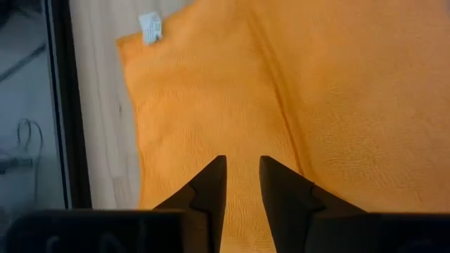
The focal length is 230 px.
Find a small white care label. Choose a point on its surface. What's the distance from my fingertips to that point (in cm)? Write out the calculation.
Where the fingertips would meet: pixel (247, 168), depth ≈ 11.0 cm
Small white care label: pixel (150, 21), depth ≈ 19.2 cm
Ahead = object depth - fingertip depth = 19.2 - 11.0 = 8.2 cm
Right of the fingertips ≈ -7.4 cm
Down from the fingertips ≈ -11.0 cm
Straight-line distance = √(ahead² + right² + down²) = √(8.2² + (-7.4)² + (-11.0)²) = 15.6 cm
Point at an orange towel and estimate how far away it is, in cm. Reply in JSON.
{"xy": [304, 81], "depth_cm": 13.7}
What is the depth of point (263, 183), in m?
0.100
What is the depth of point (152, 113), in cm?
19.7
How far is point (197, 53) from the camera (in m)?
0.175
